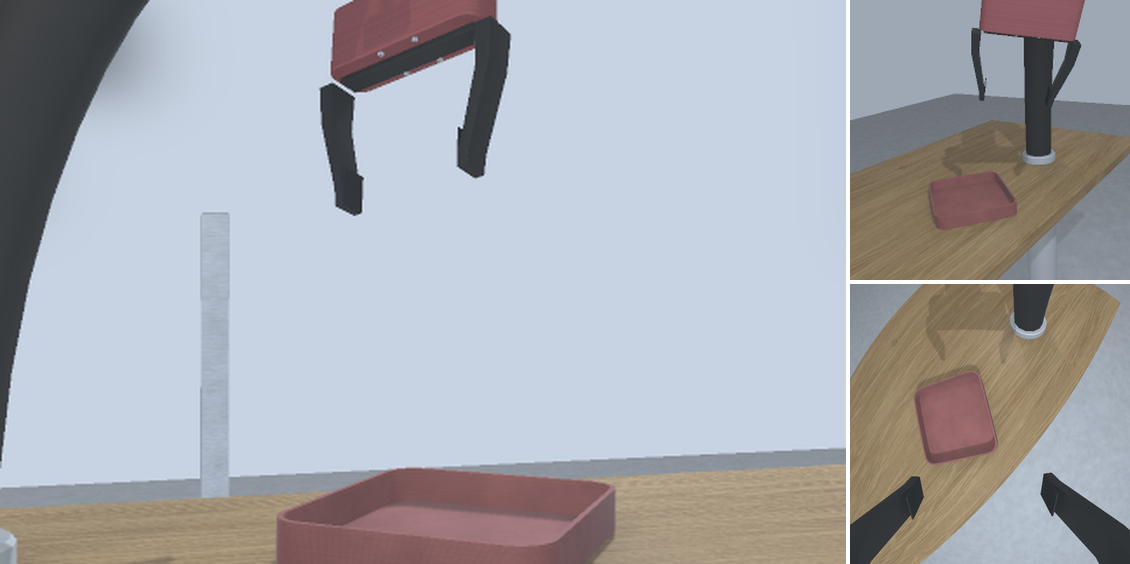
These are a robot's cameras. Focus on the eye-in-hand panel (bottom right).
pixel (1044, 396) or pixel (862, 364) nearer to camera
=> It looks like pixel (1044, 396) is nearer.
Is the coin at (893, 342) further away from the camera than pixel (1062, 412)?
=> No
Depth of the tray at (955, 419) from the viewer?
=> Roughly 38.7 cm.
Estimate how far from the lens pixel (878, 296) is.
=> 144.0 cm.
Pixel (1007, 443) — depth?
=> Depth: 37.1 cm.
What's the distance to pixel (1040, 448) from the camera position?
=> It's roughly 111.9 cm from the lens.
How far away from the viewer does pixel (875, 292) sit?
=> Close to 145.9 cm.
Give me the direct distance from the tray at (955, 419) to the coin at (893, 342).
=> approx 31.7 cm
